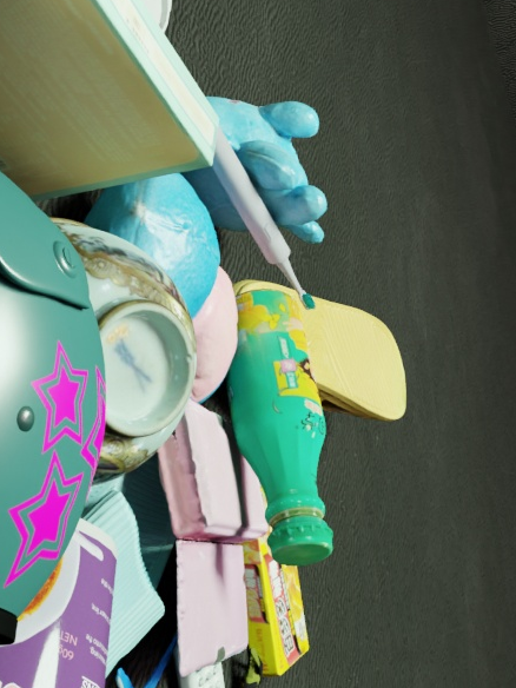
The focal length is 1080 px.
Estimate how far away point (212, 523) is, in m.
0.755
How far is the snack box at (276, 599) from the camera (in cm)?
92.6
